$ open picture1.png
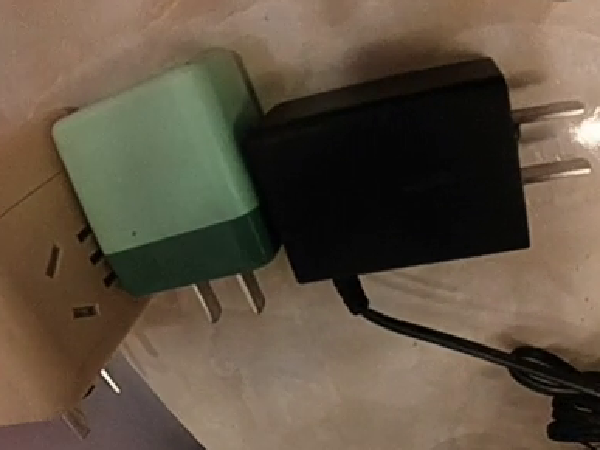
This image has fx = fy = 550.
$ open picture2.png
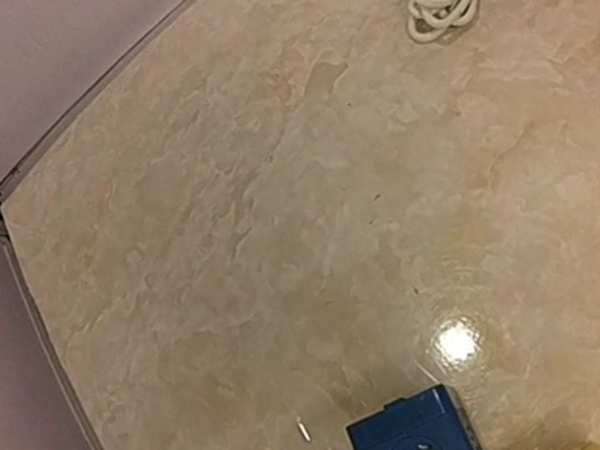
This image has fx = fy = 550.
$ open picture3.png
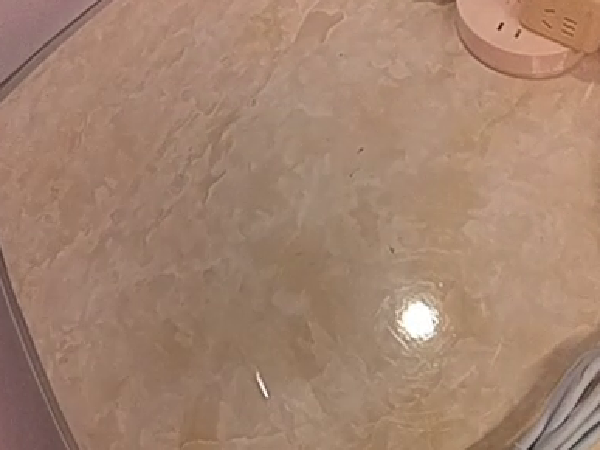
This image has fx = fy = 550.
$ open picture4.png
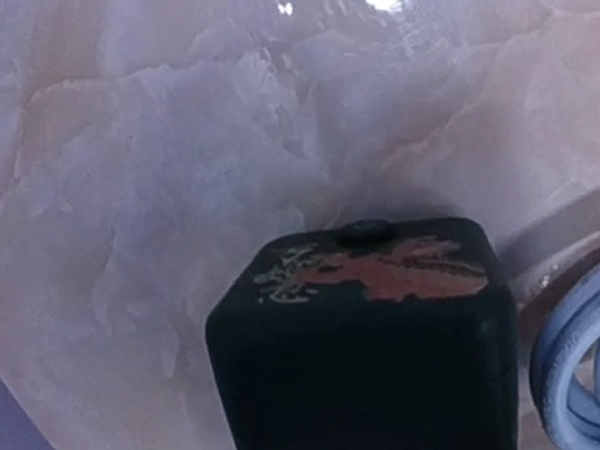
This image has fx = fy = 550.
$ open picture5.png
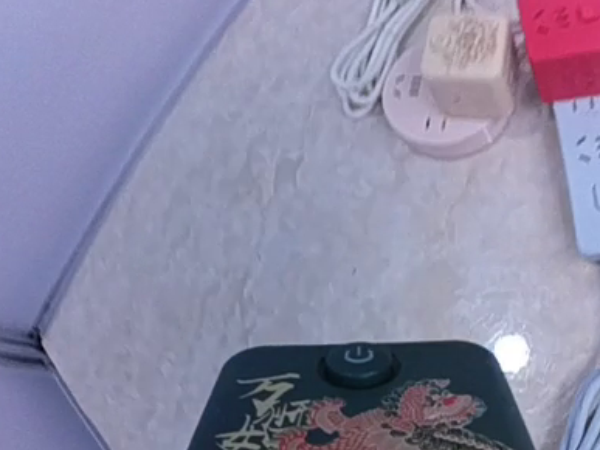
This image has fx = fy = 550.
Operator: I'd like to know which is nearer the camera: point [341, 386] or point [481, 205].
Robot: point [341, 386]
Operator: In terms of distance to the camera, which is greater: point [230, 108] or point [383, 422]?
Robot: point [230, 108]
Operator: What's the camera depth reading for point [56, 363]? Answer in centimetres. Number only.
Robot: 58.8
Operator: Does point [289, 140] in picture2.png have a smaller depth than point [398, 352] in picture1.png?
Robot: nope
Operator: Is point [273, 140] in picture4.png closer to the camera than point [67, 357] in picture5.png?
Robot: yep
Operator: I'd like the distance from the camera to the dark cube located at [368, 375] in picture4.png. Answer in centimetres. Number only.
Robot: 9.0
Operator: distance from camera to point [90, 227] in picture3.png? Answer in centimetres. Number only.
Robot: 41.7
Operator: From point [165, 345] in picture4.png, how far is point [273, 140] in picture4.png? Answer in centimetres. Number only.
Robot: 7.2
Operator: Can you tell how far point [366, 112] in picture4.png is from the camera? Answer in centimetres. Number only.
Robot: 13.3
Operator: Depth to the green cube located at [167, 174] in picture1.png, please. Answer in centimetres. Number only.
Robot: 10.7
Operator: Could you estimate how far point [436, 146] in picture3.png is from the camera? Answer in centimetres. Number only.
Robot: 35.1
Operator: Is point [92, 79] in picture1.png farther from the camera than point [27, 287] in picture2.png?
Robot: nope
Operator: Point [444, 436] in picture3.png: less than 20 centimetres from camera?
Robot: nope
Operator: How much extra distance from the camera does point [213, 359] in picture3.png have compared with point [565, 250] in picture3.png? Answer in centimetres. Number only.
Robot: 4.7
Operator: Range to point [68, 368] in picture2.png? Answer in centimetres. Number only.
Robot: 44.0
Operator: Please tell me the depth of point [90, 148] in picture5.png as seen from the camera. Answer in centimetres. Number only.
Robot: 58.7
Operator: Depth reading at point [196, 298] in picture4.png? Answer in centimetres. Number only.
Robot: 15.6
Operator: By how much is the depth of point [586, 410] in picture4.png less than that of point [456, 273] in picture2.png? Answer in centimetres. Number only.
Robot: 23.1
